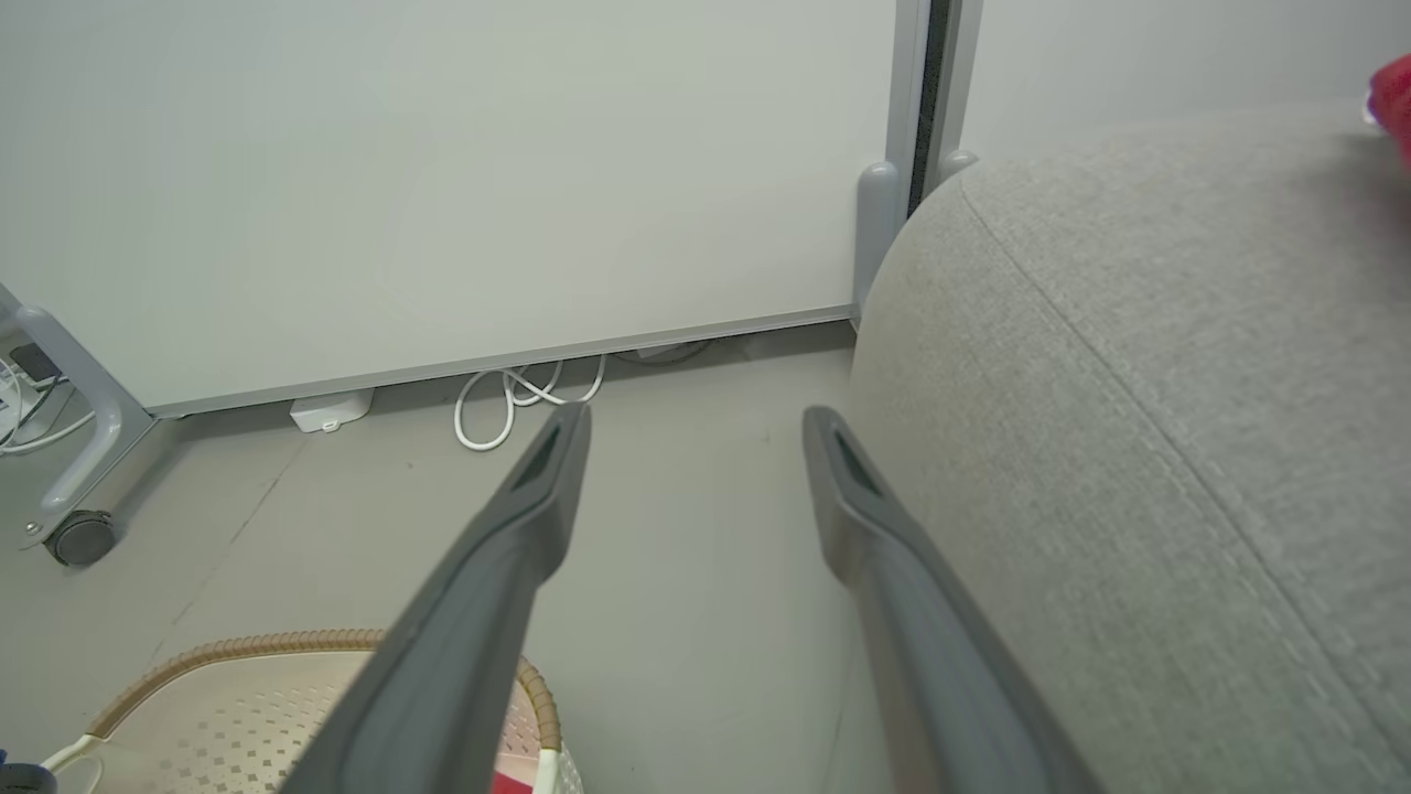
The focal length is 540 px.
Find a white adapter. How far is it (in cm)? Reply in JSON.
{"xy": [330, 411], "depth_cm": 70.9}
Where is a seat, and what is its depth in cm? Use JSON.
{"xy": [1156, 387], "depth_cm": 14.1}
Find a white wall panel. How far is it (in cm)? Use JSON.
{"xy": [442, 165], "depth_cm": 50.5}
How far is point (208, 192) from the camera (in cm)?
50.4
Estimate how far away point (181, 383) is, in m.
0.65
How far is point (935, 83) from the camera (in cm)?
49.4
